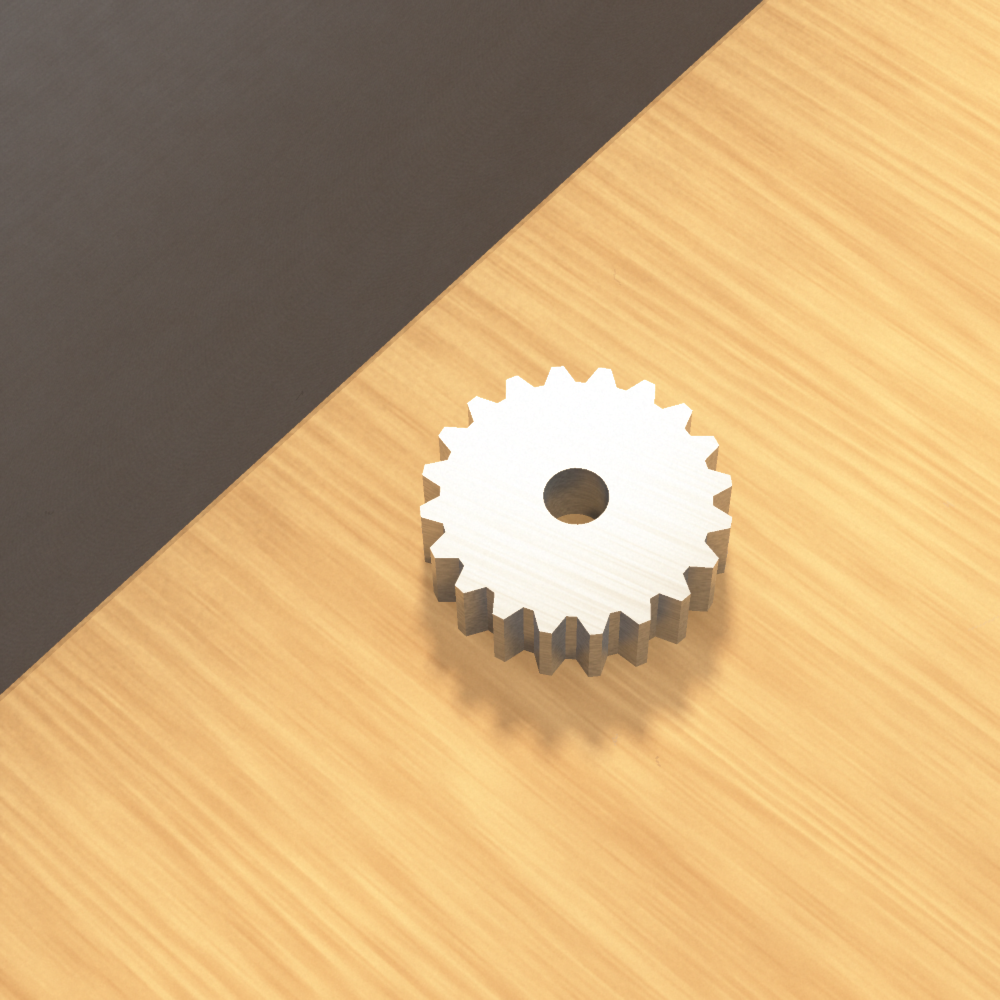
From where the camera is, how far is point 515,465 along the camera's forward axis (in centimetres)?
40.8

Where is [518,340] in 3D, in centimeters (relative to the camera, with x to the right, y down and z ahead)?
(0.4, -3.0, 44.2)

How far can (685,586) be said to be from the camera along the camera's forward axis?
39.5 centimetres

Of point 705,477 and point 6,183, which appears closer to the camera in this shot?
point 705,477

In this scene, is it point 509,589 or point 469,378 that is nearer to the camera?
point 509,589

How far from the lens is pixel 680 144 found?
46.6 centimetres

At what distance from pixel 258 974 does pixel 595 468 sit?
105 mm

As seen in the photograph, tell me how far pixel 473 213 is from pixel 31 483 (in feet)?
0.659

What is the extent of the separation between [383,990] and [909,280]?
0.172 m

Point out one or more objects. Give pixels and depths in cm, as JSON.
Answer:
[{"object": "gear", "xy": [556, 563], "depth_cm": 39.8}]

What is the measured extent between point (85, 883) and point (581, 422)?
11.8 centimetres

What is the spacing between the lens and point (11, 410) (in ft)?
2.126

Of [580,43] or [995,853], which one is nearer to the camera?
[995,853]

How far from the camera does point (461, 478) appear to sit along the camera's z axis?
1.336 feet

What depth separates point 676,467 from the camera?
40.8 cm

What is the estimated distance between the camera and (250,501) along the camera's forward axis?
0.424 m

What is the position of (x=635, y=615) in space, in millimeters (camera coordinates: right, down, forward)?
(23, 20, 393)

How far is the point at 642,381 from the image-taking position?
1.368 ft
